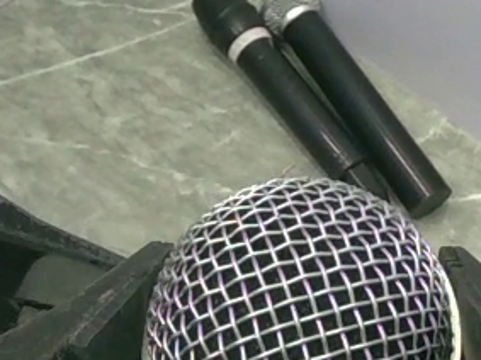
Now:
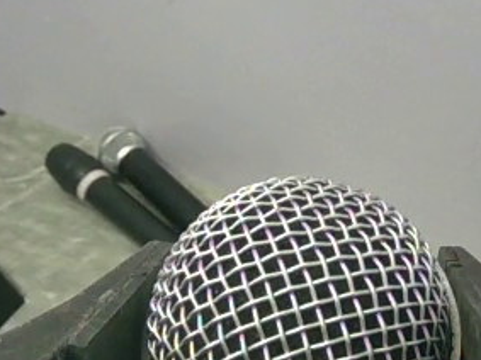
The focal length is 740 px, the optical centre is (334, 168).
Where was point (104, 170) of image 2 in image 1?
[266, 30]
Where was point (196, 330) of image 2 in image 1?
moved
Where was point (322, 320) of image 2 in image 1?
moved
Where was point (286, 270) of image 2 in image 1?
moved
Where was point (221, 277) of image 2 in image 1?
moved
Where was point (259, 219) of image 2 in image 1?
moved
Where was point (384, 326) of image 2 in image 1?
moved
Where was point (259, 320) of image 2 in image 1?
moved
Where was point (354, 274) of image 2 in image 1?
moved
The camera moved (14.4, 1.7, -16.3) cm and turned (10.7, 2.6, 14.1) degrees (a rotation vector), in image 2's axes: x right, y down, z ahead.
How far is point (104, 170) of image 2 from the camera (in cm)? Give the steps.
In image 1: (266, 30)
Lens distortion: small
With the camera's turn undone = (266, 30) rotated by (-10.7, -2.6, -14.1) degrees = (219, 193)
Parallax in x = 219 − 104 = 115 px
Pixels from centre = 219 − 334 = -115 px
Depth = (focal length × move right − pixels from centre × move ahead) / parallax = (740 × 14.4 − (-115) × (-16.3)) / 115 = (10656 − 1874.5) / 115 = 8781.5 / 115 = 76.4 cm
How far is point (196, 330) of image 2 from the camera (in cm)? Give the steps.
In image 1: it moved, so can't triangulate
Depth by eye ≈ 10.6 cm
